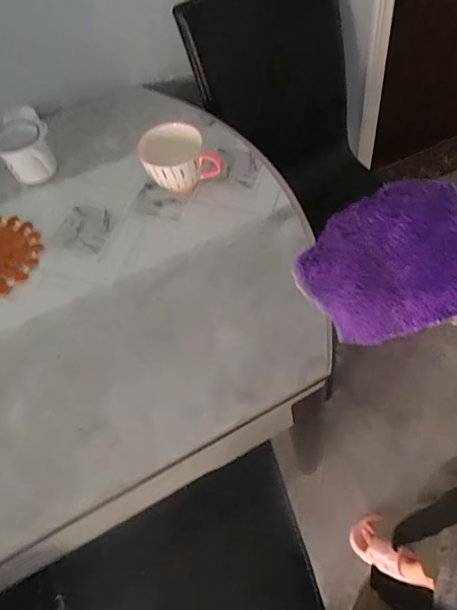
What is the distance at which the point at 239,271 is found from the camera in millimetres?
719

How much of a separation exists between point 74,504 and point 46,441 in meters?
0.090

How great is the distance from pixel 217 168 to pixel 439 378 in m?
0.922

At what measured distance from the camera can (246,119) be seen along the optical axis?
46.48 inches

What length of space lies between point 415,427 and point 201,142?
3.229 feet

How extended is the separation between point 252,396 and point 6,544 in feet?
1.068

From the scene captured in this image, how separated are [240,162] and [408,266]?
516 mm

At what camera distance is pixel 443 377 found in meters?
1.247

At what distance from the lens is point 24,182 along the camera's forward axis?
0.868 meters

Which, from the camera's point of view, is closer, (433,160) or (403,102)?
(403,102)

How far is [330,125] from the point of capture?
1.205 m

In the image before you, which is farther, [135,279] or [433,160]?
[433,160]

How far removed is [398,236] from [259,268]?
34.1cm

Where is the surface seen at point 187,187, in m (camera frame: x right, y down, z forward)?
(-0.065, -0.206, 0.809)

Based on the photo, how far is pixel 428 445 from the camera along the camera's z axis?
4.053 ft

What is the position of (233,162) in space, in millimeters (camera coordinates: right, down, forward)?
(15, -261, 829)

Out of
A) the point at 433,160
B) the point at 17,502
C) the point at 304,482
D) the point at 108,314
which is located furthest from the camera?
the point at 433,160

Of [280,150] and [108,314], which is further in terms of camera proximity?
[280,150]

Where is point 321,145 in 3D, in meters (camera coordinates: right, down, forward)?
(0.273, -0.459, 1.268)

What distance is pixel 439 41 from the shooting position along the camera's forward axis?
1170mm

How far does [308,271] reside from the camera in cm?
41.4

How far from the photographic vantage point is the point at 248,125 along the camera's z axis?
3.940 feet

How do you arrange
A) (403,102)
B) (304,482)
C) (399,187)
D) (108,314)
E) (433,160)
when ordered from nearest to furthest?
(399,187) → (108,314) → (304,482) → (403,102) → (433,160)
